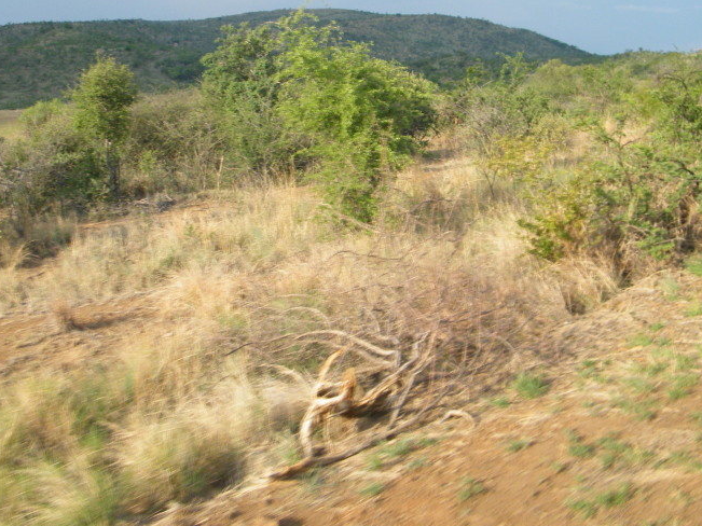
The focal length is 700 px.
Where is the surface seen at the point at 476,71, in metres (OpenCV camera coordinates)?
(4.21, -6.46, 23.32)

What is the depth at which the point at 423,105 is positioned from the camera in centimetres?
1689

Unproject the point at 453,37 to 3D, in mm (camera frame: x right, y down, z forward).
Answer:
(11605, -25630, 78118)

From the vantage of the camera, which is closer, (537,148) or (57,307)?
(57,307)

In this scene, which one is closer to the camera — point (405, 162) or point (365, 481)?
point (365, 481)

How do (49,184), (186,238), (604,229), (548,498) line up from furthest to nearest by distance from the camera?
1. (49,184)
2. (186,238)
3. (604,229)
4. (548,498)

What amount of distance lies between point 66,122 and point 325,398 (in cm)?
1274

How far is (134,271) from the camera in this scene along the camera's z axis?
929 centimetres

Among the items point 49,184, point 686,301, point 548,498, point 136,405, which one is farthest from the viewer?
point 49,184

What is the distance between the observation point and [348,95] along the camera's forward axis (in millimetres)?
9998

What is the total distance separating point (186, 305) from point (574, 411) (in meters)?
4.45

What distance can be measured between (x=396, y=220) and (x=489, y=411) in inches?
198

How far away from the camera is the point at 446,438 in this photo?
15.6 feet

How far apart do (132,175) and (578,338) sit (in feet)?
40.3

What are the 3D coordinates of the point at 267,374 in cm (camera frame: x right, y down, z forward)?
(-71, 94, 599)

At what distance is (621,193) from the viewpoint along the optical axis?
809cm

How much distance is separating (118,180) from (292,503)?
40.4 feet

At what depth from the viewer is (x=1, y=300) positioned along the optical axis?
8377 millimetres

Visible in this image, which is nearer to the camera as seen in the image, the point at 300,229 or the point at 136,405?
the point at 136,405

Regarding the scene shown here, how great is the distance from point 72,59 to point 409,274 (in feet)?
164

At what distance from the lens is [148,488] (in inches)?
176

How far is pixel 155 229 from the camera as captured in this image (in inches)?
439

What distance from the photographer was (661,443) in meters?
4.21
